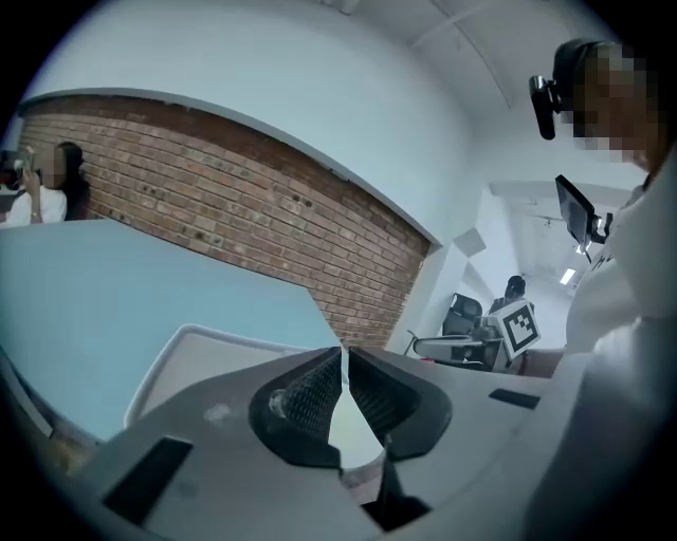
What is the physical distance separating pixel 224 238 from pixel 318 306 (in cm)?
66.5

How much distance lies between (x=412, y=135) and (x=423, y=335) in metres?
1.579

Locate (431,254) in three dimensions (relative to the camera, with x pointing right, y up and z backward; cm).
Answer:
(78.6, 13.4, -127.6)

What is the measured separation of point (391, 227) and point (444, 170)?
27.04 inches

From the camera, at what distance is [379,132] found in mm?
748

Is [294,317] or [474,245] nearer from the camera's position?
[294,317]

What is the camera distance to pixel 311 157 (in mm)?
759

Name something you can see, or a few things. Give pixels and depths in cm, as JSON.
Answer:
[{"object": "tray", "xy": [211, 336], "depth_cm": 24.2}]

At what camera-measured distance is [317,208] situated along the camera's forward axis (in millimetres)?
854

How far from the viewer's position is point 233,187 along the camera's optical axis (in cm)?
64.8

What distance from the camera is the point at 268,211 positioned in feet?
2.464

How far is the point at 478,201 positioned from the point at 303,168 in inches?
54.41

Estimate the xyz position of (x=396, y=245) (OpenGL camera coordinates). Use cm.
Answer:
(41.4, 17.8, -114.5)

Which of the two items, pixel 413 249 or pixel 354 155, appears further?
pixel 413 249

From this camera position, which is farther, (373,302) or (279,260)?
(373,302)

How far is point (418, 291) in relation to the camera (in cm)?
127.9

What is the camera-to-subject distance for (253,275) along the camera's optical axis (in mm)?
731

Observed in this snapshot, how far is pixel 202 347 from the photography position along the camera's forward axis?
0.687ft
